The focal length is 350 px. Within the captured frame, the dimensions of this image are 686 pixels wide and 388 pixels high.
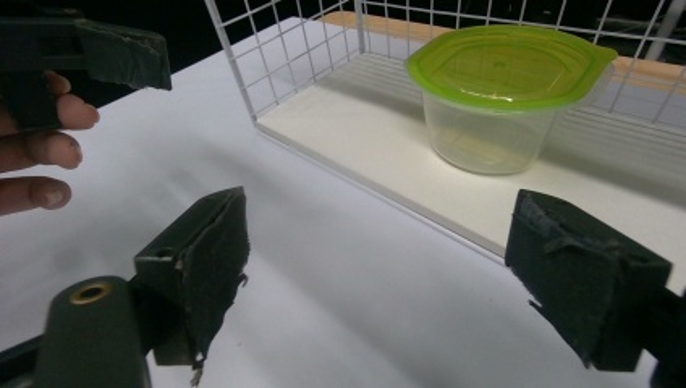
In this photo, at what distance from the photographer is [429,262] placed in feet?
0.68

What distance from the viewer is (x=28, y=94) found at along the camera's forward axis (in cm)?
15.5

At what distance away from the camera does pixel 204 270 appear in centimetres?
6.9

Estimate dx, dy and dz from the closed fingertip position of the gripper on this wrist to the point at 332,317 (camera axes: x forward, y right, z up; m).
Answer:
(0.077, -0.014, -0.061)

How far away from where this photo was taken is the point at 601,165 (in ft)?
0.72

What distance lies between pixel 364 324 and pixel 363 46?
303 millimetres

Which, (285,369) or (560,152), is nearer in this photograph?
(285,369)

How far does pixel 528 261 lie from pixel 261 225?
0.626 ft

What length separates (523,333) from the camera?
0.559 feet

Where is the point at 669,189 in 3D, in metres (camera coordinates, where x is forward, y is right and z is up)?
(0.200, 0.187, 0.002)

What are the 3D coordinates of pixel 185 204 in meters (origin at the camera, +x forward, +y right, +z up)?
(0.271, -0.122, -0.008)

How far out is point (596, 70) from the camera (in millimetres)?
185

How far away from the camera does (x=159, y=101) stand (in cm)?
40.5

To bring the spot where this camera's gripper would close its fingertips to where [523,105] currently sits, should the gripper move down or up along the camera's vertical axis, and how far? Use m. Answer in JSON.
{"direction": "up", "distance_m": 0.050}

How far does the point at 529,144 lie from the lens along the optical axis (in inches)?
8.02

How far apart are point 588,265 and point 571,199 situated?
0.17 m

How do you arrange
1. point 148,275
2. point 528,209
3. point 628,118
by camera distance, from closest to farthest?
point 148,275 < point 528,209 < point 628,118

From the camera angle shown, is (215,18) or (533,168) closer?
(533,168)

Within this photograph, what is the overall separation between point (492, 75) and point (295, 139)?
15.3 cm

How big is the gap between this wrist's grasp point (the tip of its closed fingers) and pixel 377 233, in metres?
0.12

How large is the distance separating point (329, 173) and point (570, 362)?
0.613 feet

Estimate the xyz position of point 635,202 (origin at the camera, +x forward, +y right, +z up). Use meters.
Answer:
(0.197, 0.166, -0.005)

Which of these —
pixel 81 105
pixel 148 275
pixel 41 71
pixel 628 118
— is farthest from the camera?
pixel 628 118

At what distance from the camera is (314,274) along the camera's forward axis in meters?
0.21

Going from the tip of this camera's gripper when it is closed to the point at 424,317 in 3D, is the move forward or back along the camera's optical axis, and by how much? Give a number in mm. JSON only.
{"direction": "forward", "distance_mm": 70}

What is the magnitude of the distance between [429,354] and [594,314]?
118mm

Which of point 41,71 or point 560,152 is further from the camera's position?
point 560,152
